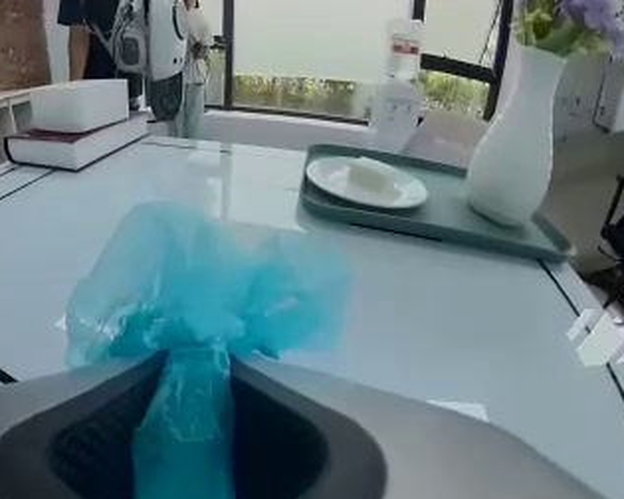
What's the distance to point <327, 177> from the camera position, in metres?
About 0.394 metres
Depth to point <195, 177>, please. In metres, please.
About 0.359 metres
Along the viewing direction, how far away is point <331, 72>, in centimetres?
About 266.7 centimetres
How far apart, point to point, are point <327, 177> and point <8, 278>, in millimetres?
About 367 millimetres
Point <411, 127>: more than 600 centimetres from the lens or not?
No
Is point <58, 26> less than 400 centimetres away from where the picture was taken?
Yes
